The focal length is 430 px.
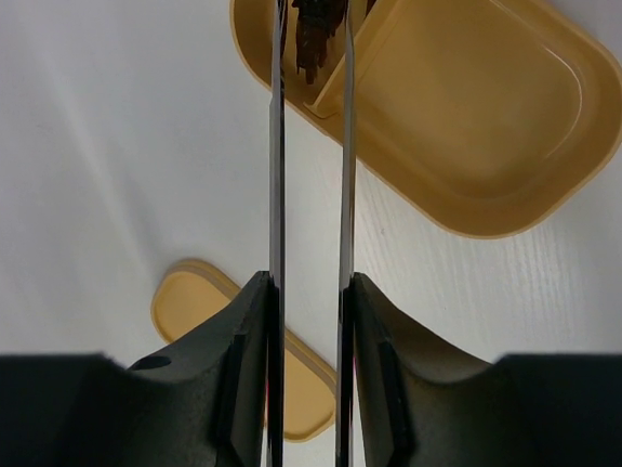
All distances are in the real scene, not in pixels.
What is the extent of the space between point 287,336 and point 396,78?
0.681ft

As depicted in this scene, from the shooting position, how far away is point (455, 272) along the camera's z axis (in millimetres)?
267

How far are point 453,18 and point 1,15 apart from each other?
0.337 metres

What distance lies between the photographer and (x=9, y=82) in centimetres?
35.0

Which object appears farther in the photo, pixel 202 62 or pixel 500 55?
pixel 202 62

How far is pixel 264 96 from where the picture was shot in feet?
0.885

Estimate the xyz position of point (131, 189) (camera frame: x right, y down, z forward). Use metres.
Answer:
(-0.146, -0.036, 0.344)

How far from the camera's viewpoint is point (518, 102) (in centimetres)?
21.5

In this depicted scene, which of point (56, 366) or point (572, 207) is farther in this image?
point (572, 207)

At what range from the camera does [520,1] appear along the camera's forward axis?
0.604ft

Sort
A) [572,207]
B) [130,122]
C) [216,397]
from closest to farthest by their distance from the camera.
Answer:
1. [216,397]
2. [572,207]
3. [130,122]

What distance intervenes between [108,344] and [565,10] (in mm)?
463

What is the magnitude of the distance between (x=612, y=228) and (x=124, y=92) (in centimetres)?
32.7

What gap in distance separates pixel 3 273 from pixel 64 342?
0.100m

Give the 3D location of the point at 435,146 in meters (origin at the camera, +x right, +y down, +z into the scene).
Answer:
(0.071, -0.049, 0.239)

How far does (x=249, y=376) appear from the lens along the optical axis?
0.324ft

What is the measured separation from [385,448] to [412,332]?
0.079ft

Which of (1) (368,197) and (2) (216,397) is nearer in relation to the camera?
(2) (216,397)

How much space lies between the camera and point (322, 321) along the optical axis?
12.68 inches

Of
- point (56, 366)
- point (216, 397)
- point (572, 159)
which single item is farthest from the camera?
point (572, 159)

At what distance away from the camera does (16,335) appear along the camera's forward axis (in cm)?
50.2

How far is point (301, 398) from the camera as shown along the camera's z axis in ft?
1.160

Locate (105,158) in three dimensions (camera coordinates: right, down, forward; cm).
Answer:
(-16.6, -6.0, 34.2)
